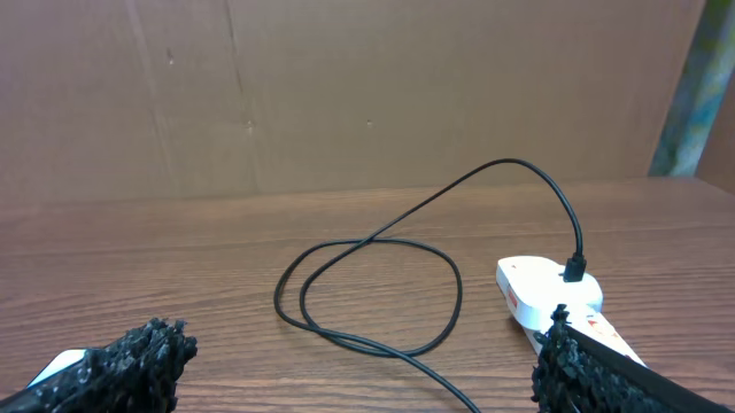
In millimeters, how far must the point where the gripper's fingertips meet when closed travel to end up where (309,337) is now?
265

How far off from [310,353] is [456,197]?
1.175 feet

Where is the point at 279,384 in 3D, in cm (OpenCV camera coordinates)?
(-6.8, 14.4, 29.7)

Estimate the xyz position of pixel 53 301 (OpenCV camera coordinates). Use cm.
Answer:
(-34.3, 10.6, 40.7)

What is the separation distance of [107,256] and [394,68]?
1.564 feet

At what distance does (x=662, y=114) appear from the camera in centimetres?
58.8

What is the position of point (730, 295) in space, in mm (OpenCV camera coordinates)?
(358, 89, 362)

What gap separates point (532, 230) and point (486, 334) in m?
0.212

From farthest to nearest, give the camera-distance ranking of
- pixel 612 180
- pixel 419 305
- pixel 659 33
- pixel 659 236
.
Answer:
pixel 612 180, pixel 659 33, pixel 659 236, pixel 419 305

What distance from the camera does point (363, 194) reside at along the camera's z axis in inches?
24.25

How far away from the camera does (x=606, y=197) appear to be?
566 millimetres

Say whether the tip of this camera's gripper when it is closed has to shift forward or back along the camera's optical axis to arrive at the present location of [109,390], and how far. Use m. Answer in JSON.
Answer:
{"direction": "back", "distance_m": 0.026}

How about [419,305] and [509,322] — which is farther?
[419,305]

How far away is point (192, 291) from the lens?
1.341 ft

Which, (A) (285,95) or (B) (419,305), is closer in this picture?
(B) (419,305)

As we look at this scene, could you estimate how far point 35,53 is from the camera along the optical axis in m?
0.551

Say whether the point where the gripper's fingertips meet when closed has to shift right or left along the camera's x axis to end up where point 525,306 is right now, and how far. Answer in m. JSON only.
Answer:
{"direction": "right", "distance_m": 0.131}

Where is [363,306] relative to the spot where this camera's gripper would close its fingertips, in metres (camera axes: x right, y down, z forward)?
(-0.001, 0.067, 0.278)

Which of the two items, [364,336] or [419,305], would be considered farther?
[419,305]

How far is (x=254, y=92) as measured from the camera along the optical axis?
57.5 cm

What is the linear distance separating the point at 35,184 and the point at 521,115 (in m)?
0.827

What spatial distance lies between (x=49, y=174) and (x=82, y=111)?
13.8cm

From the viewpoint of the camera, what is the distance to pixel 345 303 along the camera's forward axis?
0.380 metres

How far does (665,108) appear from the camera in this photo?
584 millimetres

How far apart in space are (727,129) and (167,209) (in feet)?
2.931

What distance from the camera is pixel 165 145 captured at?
609 millimetres

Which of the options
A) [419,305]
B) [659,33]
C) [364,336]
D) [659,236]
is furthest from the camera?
[659,33]
